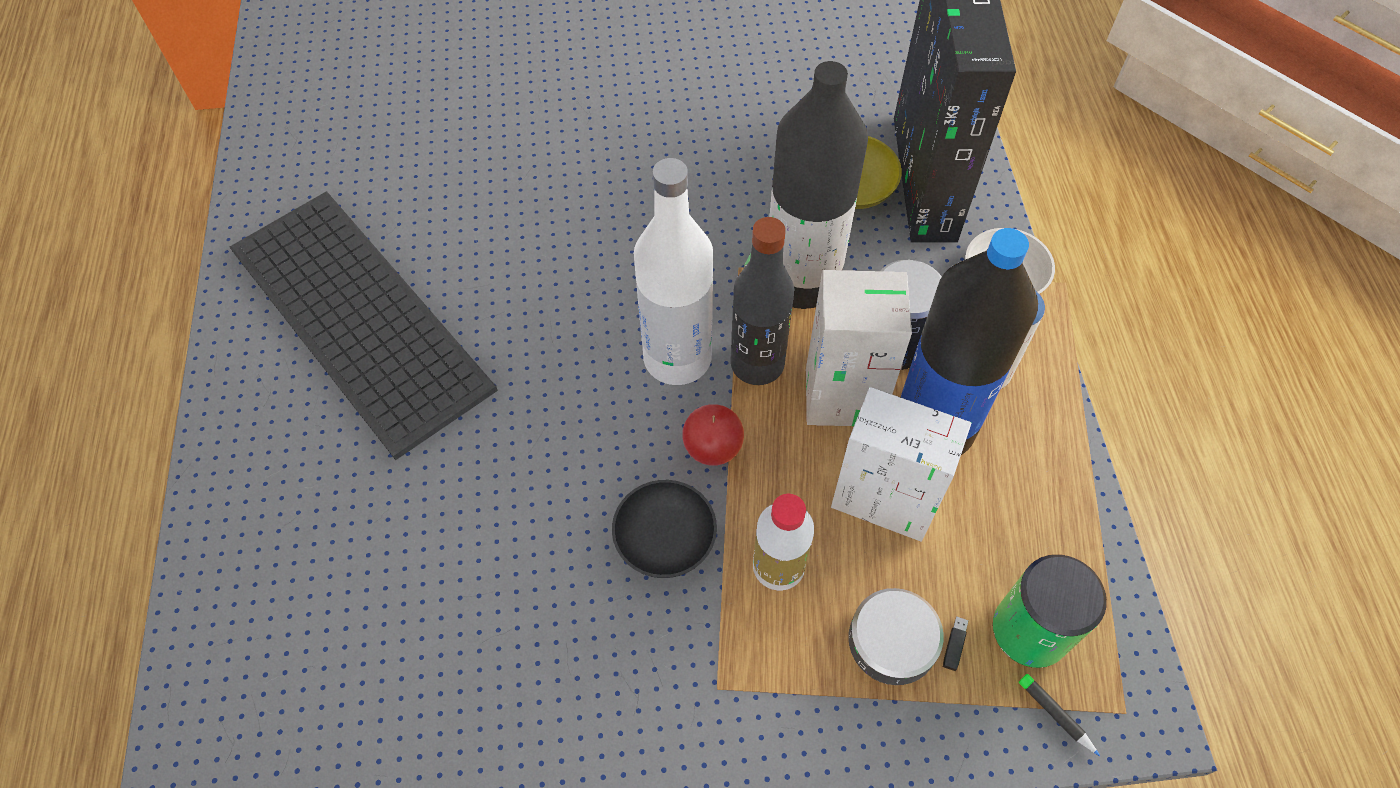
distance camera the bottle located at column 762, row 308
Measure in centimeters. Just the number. 101.5
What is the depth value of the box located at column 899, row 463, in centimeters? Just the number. 93.4
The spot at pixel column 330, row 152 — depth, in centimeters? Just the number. 131.0
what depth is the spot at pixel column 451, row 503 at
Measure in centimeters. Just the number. 107.3
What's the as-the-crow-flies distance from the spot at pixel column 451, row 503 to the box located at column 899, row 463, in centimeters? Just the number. 45.8
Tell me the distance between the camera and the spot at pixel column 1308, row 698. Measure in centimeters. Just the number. 182.6
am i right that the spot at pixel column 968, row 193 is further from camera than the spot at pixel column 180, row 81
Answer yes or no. No
